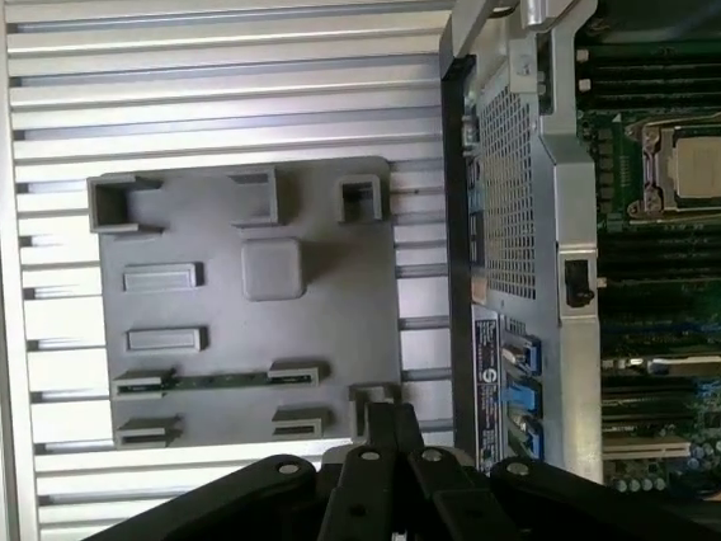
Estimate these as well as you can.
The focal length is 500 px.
- Guess how far the point at (413, 89) is from the lens.
A) 0.374 m B) 1.029 m C) 0.620 m
- A
- What's the straight distance from the grey plastic fixture tray at (328, 285) over to the point at (571, 31)?
A) 0.333 m B) 0.223 m
- B
- I'm trying to figure out if the point at (571, 31) or the point at (337, 349) is closer to the camera. Which?
A) the point at (337, 349) B) the point at (571, 31)
- B
